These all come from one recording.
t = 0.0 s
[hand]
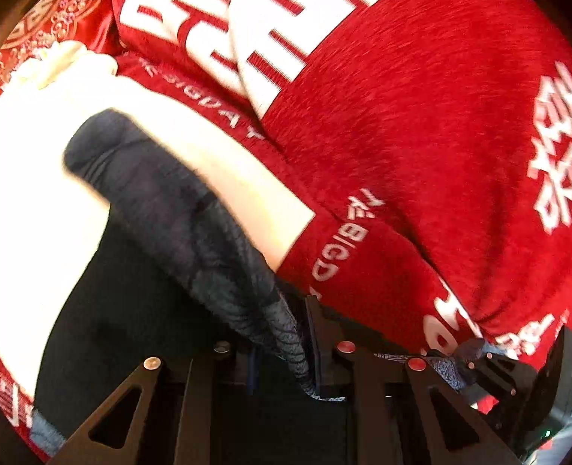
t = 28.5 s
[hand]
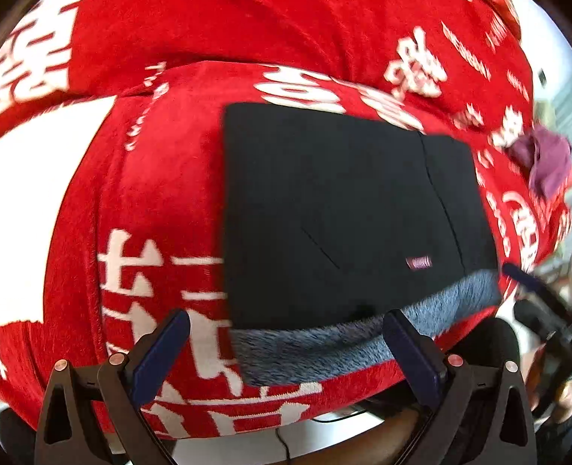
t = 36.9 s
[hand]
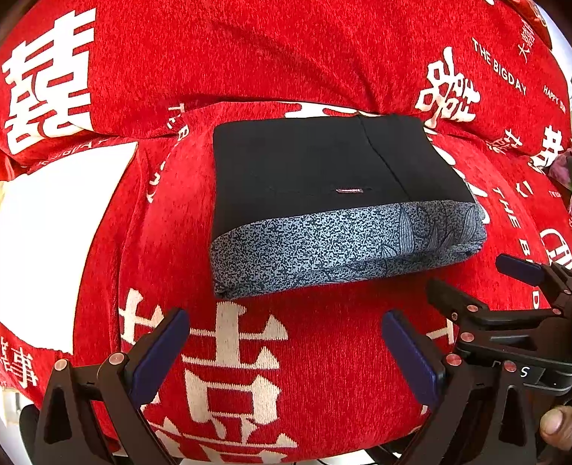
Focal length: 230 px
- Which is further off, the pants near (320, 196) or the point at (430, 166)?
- The point at (430, 166)
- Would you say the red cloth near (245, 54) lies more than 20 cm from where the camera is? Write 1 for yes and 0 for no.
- 1
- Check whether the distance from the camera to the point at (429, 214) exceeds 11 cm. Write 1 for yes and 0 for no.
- 1
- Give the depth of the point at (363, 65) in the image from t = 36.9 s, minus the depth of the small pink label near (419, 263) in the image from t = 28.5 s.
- 17.3 cm
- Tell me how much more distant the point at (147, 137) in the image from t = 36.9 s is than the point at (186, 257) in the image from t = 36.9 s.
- Roughly 13.9 cm
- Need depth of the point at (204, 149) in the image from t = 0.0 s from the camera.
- Roughly 22.0 cm
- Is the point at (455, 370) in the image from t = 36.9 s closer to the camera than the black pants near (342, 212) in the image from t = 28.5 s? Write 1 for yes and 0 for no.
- 1
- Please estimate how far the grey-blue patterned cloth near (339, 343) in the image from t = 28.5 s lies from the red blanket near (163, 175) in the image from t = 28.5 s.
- Roughly 20.7 cm
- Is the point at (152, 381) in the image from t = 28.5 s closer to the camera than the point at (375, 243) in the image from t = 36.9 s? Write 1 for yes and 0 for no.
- 1
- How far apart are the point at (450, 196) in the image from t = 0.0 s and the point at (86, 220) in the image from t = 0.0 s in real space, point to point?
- Roughly 38.8 cm
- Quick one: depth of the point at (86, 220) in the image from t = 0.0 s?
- Roughly 14.3 cm
